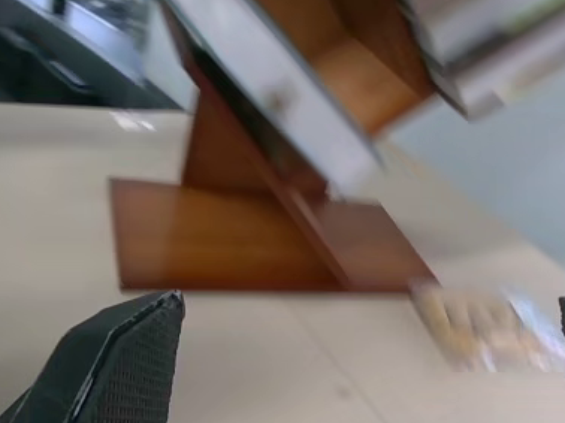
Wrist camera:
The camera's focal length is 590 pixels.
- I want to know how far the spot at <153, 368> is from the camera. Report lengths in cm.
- 9.0 centimeters.
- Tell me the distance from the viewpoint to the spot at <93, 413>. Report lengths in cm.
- 6.8 centimeters.
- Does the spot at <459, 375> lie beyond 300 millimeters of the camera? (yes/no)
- Yes.
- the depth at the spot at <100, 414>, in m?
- 0.069 meters.
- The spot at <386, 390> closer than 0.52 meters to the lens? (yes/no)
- Yes.
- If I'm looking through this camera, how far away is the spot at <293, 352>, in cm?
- 42.8 centimeters.
